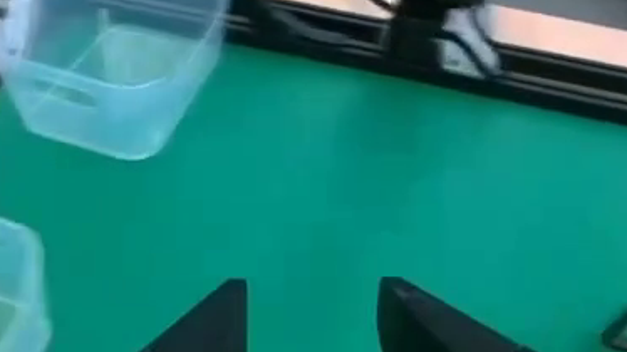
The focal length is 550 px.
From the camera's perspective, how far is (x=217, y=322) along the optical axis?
8.1 centimetres

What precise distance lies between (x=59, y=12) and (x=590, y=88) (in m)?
0.517

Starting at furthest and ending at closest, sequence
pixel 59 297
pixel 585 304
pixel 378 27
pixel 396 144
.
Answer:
pixel 378 27 → pixel 396 144 → pixel 585 304 → pixel 59 297

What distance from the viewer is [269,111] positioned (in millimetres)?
493

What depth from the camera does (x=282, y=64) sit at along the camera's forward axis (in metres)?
0.543

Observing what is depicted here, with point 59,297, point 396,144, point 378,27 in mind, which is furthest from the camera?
point 378,27

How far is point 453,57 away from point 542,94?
9.2 centimetres

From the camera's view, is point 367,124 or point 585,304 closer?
point 585,304

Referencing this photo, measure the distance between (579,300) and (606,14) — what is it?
2.272 metres

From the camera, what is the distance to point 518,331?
1.236ft

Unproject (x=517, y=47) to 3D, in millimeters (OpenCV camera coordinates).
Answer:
(206, -130, 586)

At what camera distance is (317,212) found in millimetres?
422

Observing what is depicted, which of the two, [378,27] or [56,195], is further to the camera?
[378,27]

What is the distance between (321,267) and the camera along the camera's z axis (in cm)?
38.8

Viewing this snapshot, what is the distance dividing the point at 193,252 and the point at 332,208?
0.114 meters

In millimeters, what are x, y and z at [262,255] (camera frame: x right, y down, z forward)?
(-37, 57, 387)

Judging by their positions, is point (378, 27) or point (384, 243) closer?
point (384, 243)

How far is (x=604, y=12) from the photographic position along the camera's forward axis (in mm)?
2330

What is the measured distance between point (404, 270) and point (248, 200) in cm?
12.7

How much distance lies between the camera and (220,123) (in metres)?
0.474

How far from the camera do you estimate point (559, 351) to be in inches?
14.58

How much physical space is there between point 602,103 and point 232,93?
35.1cm

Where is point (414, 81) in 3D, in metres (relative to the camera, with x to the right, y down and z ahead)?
(0.098, -0.092, 0.554)
